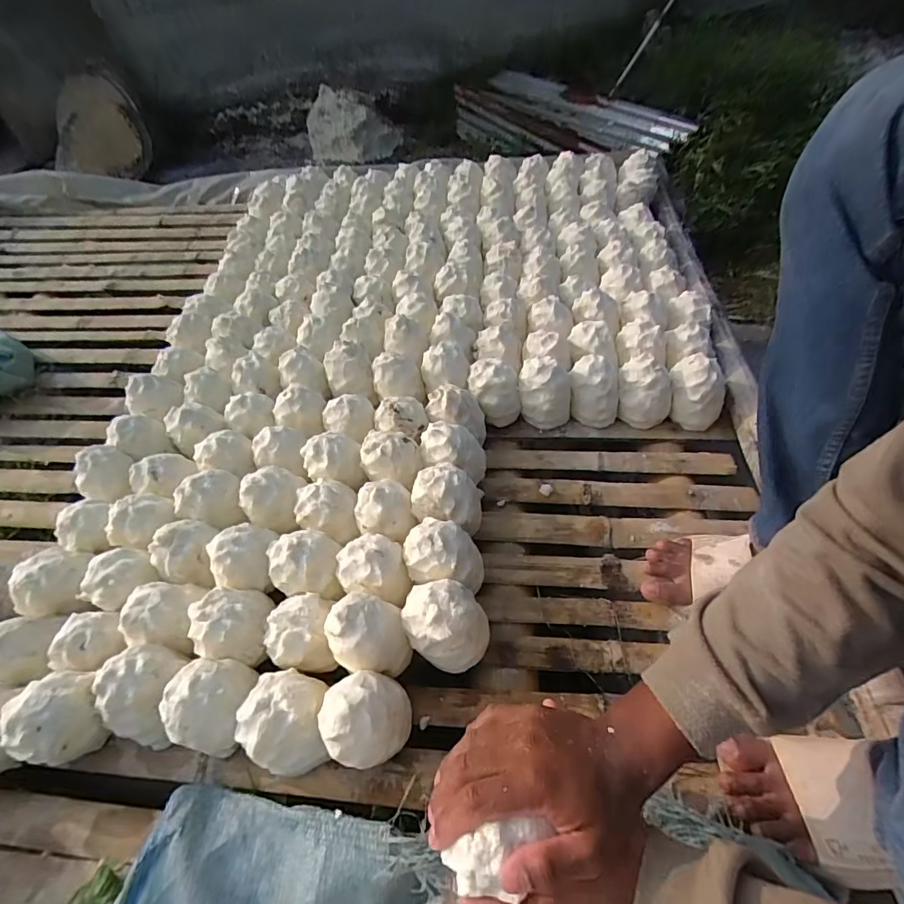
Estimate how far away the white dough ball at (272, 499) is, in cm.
63.9
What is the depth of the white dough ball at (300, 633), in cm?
53.9
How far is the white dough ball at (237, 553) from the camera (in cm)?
58.0
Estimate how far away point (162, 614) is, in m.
0.520
